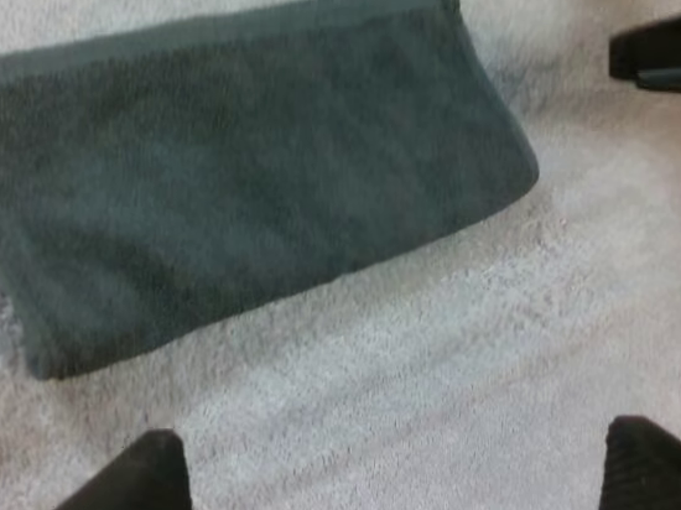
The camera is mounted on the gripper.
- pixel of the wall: not in the image
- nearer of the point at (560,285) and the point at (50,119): the point at (50,119)
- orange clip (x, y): not in frame
